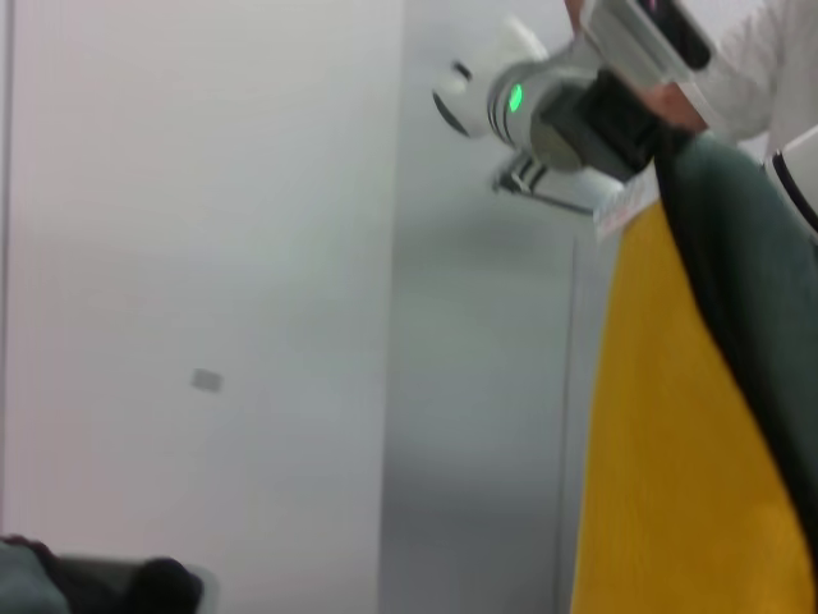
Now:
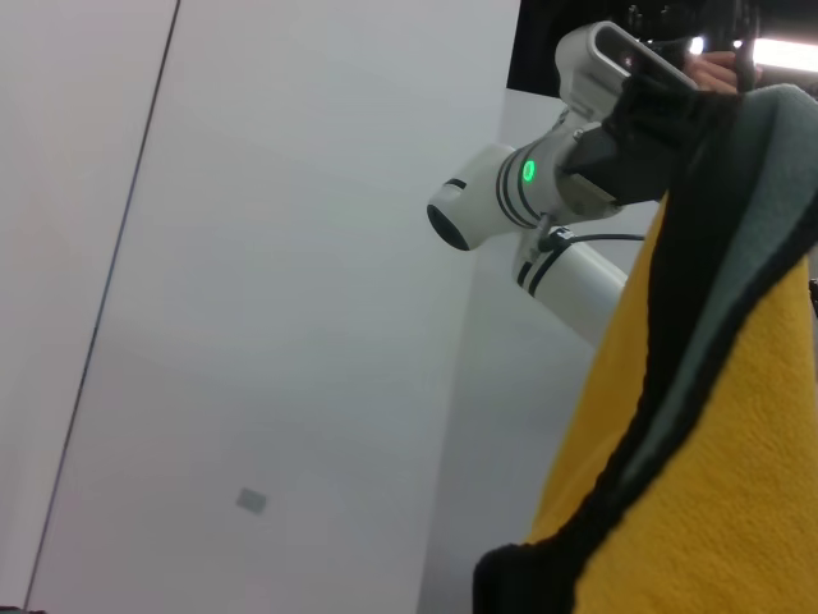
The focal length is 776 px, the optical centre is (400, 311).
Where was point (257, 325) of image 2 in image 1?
[180, 204]
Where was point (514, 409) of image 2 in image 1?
[455, 247]
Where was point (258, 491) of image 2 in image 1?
[212, 370]
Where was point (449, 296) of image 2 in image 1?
[377, 149]
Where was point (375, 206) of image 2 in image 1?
[286, 59]
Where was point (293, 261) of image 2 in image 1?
[206, 130]
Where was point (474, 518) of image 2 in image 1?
[427, 355]
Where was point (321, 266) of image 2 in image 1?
[238, 133]
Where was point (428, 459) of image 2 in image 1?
[376, 318]
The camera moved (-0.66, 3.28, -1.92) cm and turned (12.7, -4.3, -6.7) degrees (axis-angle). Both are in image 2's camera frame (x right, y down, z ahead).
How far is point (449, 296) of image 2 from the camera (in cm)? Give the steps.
Match in image 1: (377, 149)
Lens distortion: small
With the camera's turn undone = (377, 149) rotated by (-12.7, 4.3, 6.7) degrees = (444, 325)
Shift in y = 325 − 296 = 29 px
Pixels from centre = 325 − 311 = 14 px
Depth = (focal length × move down − pixels from centre × move ahead) / shift = (776 × 3.28 − 14 × (-1.92)) / 29 = (2545.28 − (-26.88)) / 29 = 2572.16 / 29 = 88.7 cm
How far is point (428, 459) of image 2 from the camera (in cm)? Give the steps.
Match in image 1: (376, 318)
Lens distortion: small
With the camera's turn undone = (376, 318) rotated by (-12.7, 4.3, 6.7) degrees = (424, 493)
Shift in y = 493 − 459 = 34 px
Pixels from centre = 493 − 311 = 182 px
Depth = (focal length × move down − pixels from centre × move ahead) / shift = (776 × 3.28 − 182 × (-1.92)) / 34 = (2545.28 − (-349.44)) / 34 = 2894.72 / 34 = 85.1 cm
